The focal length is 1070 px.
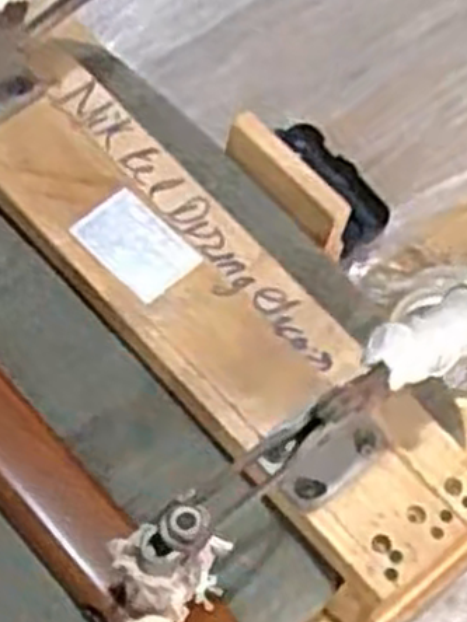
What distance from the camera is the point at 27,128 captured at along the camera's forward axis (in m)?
0.710

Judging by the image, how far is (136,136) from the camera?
71.6cm

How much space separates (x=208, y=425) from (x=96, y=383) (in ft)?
0.240

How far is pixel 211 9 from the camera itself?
3.040 feet

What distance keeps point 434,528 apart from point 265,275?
0.610 ft

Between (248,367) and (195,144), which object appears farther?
(195,144)

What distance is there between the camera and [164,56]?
0.899 meters

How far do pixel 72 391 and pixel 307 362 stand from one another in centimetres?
14.3

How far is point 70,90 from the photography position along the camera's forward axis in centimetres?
72.7

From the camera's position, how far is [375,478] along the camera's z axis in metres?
0.625

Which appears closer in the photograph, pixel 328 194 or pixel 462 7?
pixel 328 194

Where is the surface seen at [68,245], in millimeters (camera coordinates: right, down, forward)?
(-103, -40, 674)

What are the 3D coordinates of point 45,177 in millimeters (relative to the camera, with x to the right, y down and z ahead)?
(-121, -84, 697)

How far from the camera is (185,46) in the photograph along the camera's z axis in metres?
0.910

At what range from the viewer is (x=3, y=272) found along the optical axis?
0.688 meters

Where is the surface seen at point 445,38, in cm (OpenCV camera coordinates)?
(17.0, -21.8, 94.5)

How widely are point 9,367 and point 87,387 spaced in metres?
0.049

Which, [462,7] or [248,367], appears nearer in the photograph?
[248,367]

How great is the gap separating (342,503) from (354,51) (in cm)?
45.4

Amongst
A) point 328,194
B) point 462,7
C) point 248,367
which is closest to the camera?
point 248,367

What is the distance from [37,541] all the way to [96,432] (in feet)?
0.245

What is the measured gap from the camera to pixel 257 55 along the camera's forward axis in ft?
3.012

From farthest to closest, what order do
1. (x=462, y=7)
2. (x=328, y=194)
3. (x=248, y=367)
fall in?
1. (x=462, y=7)
2. (x=328, y=194)
3. (x=248, y=367)
